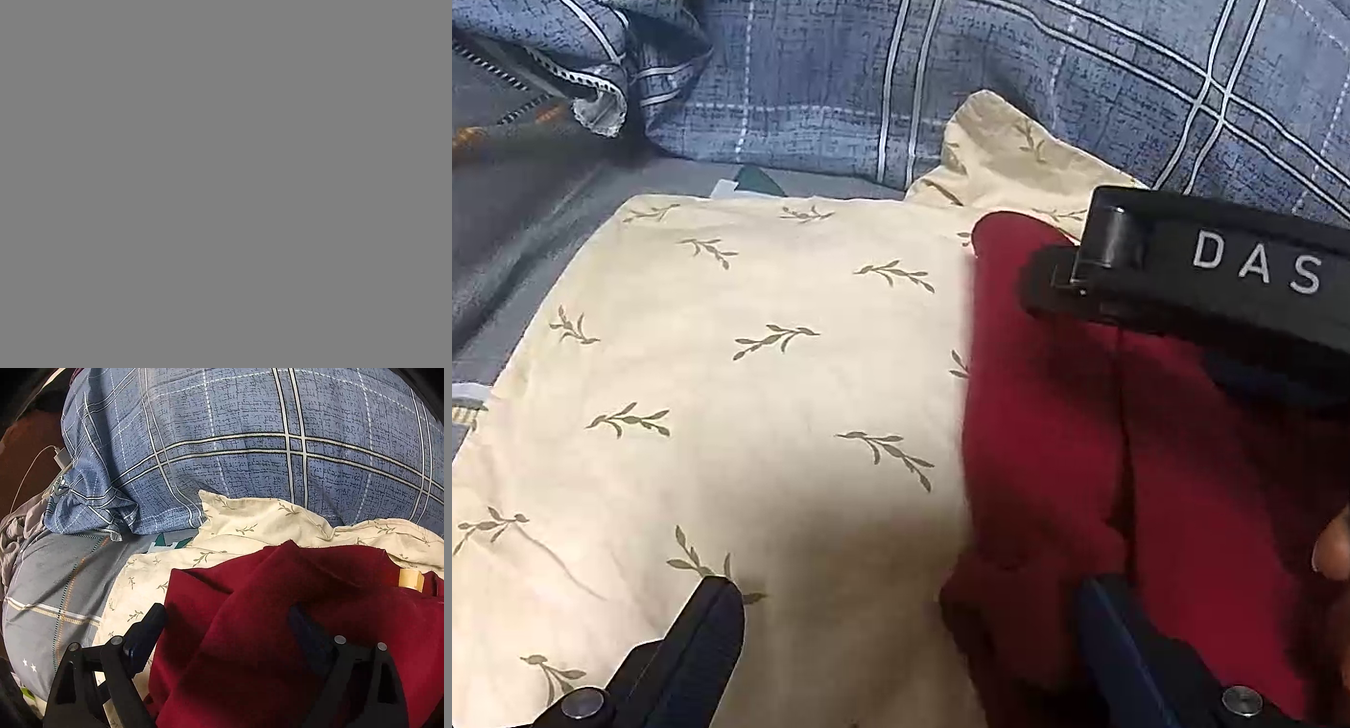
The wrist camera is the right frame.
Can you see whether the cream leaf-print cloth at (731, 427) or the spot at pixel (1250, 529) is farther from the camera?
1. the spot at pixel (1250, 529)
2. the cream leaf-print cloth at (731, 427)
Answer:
2
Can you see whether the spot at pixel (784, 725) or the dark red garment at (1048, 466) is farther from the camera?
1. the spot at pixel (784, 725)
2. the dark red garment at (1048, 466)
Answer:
2
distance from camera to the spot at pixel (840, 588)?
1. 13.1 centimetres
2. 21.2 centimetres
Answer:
1
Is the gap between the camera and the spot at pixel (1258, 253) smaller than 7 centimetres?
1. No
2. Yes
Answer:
1
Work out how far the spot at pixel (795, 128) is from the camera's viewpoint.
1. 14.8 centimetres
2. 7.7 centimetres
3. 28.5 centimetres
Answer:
3
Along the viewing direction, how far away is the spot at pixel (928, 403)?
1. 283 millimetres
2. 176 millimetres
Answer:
2
